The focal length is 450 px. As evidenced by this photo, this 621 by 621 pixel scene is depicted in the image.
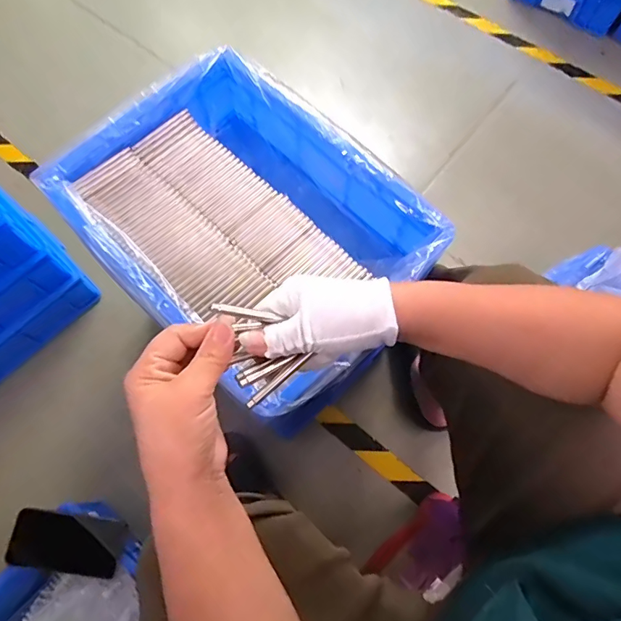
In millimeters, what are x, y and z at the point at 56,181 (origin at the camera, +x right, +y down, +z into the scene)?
(-300, -152, 534)

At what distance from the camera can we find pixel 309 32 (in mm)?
1171

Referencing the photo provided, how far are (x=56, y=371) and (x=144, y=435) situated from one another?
71.2 centimetres

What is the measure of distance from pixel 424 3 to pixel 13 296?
45.35 inches

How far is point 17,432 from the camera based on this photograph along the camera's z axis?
33.40 inches

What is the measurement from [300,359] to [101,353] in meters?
0.688

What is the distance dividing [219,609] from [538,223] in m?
1.064

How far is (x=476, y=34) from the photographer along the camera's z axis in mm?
1119

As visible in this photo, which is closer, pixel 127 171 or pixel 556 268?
pixel 127 171

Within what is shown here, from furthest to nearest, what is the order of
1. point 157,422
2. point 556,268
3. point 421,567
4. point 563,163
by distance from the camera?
point 563,163 > point 556,268 > point 421,567 > point 157,422

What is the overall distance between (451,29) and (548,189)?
1.568ft

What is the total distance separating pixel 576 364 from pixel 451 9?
1.141 metres

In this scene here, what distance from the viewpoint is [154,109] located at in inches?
22.99

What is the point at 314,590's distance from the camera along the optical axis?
1.257ft

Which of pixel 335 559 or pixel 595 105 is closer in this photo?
pixel 335 559

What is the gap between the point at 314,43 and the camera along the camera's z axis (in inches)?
45.60

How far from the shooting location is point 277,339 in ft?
1.086

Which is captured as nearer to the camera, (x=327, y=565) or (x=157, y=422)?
(x=157, y=422)

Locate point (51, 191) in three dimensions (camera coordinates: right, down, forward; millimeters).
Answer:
(-302, -139, 528)

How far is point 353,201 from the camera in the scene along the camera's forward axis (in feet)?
2.029

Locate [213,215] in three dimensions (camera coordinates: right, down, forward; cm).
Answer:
(-12.3, -12.1, 57.5)

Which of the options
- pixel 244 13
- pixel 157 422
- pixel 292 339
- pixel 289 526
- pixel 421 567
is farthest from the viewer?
pixel 244 13

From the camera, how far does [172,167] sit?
1.931 feet
